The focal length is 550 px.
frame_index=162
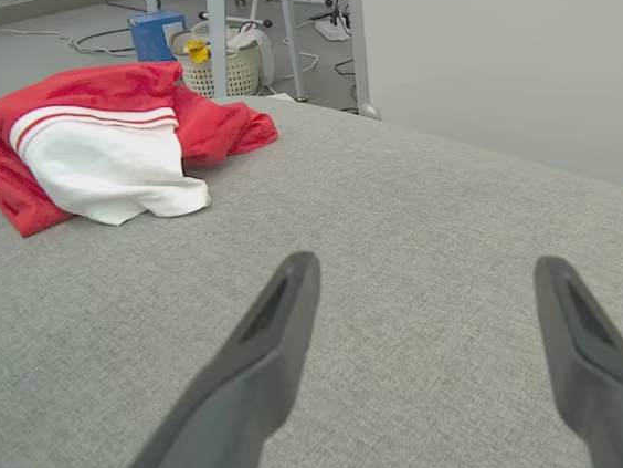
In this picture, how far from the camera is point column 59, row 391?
Close to 10.2 in.
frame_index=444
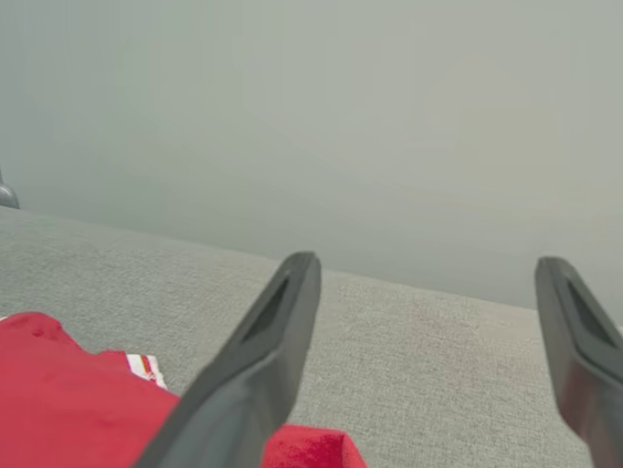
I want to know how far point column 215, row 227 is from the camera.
The camera is 28.2 in from point column 215, row 227.
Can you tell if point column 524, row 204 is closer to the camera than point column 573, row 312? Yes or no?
no
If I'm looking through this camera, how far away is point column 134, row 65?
Roughly 26.1 in.
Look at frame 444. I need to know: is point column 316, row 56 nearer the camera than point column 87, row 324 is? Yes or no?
no
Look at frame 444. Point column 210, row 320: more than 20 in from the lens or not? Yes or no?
no
